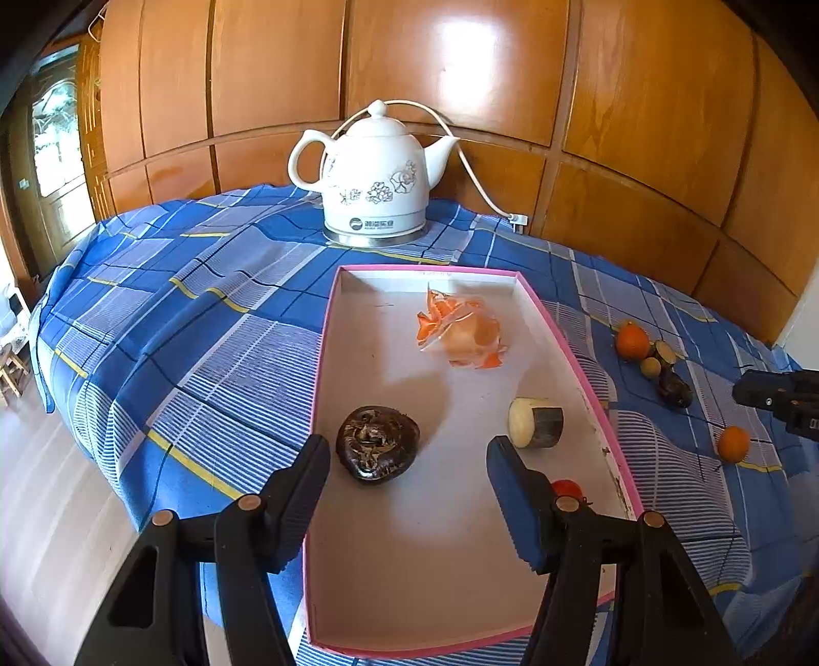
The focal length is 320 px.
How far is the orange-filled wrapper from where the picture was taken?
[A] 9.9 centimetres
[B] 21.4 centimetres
[B]
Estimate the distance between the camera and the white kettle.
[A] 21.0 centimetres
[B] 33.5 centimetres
[B]
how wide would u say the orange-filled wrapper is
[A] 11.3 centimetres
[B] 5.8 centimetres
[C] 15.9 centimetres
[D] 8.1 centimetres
[B]
